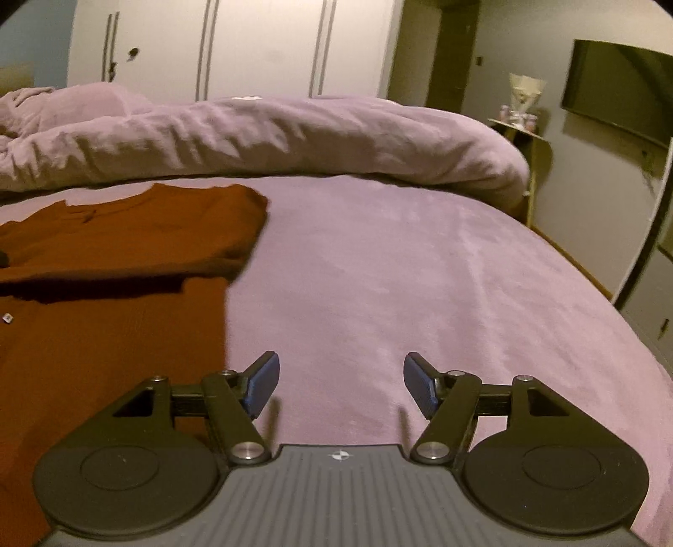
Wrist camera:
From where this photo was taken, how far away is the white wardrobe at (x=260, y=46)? 162 cm
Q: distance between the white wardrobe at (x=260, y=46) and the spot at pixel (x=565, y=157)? 216 cm
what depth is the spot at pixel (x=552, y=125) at 162 cm
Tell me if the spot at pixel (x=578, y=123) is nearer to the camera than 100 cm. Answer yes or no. No
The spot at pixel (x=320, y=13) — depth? 154 cm
